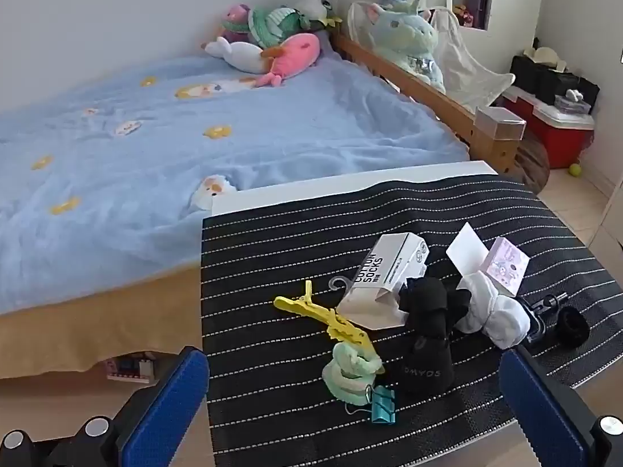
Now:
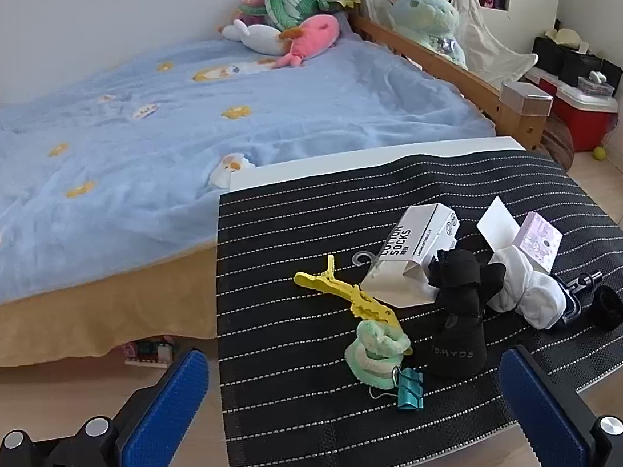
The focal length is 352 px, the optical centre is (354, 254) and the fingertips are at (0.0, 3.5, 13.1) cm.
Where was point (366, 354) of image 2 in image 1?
[341, 373]
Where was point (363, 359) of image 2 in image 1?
[339, 378]
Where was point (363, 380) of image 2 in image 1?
[339, 397]
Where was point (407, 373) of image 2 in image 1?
[379, 390]
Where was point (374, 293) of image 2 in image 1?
[349, 316]
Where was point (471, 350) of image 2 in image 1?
[438, 369]
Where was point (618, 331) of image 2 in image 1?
[581, 349]
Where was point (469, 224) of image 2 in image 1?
[439, 250]
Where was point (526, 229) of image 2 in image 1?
[494, 254]
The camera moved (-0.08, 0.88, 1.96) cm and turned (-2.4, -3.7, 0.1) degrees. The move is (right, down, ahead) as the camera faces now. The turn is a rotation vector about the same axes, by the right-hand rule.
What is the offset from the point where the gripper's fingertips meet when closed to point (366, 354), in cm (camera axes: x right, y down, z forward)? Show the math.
Match in image 1: (341, 373)
Lens distortion: small
Corrected for the turn = (341, 373) rotated by (2.4, 3.7, -0.1) degrees = (364, 357)
Shift in y = 357 - 354 = 3 px, too small to triangulate
Depth by eye: about 20.5 cm
Right of the camera: about 0.7 cm
Down from the camera: about 6.0 cm
Offset = (right, down, depth) - fingertips = (0.7, 6.0, 20.5) - (0.0, 3.5, 13.1) = (0.7, 2.5, 7.4) cm
If I closed now, would that point be between the fingertips? no
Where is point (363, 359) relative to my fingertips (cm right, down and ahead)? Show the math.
Match in image 1: (339, 378)
Lens distortion: small
Corrected for the turn = (339, 378) rotated by (2.4, 3.7, -0.1) degrees = (362, 362)
Shift in y = 362 - 359 = 3 px, too small to triangulate
Depth by eye: about 20.5 cm
Right of the camera: about 0.5 cm
Down from the camera: about 6.3 cm
Offset = (right, down, depth) - fingertips = (0.5, 6.3, 20.5) - (0.0, 3.5, 13.1) = (0.5, 2.8, 7.4) cm
If I closed now, would that point be between the fingertips? no
